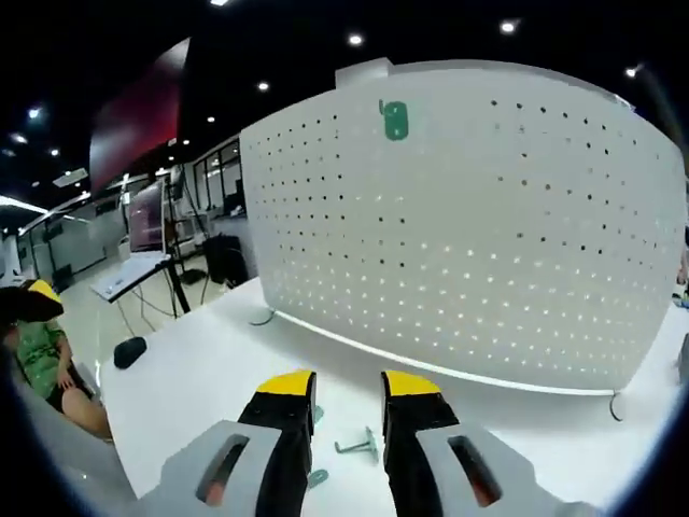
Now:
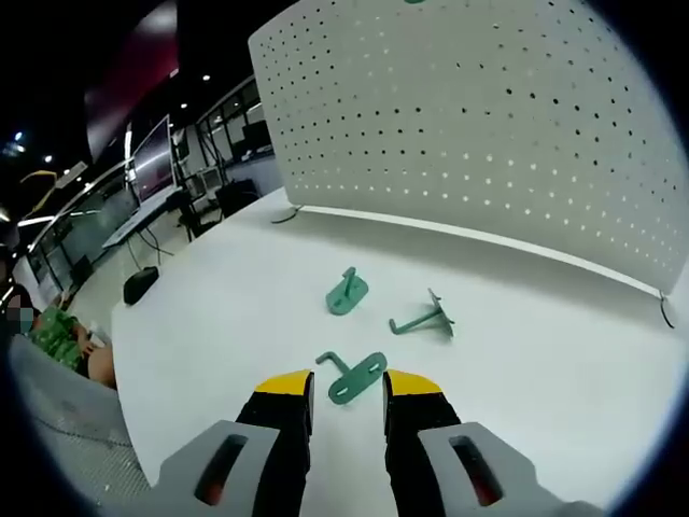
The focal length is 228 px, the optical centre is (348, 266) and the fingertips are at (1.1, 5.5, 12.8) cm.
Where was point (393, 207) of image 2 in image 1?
[364, 331]
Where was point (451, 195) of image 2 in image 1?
[421, 325]
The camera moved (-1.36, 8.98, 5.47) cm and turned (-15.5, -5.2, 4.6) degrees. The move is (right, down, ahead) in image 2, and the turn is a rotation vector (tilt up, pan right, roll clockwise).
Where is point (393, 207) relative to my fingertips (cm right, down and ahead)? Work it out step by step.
In image 1: (364, 331)
Lens distortion: too large to triangulate
Estimated depth: about 30.0 cm
Right of the camera: about 6.2 cm
Down from the camera: about -8.0 cm
From the fingertips = (right, down, depth) - fingertips = (6.2, -8.0, 30.0) - (1.1, 5.5, 12.8) = (5.1, -13.5, 17.2) cm
If I closed now, would that point be between the fingertips? no
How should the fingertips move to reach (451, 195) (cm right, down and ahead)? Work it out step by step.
In image 1: (421, 325)
Lens distortion: too large to triangulate
Estimated depth: about 24.0 cm
Right of the camera: about 12.2 cm
Down from the camera: about -8.3 cm
From the fingertips = (right, down, depth) - fingertips = (12.2, -8.3, 24.0) - (1.1, 5.5, 12.8) = (11.1, -13.8, 11.2) cm
If I closed now, would that point be between the fingertips? no
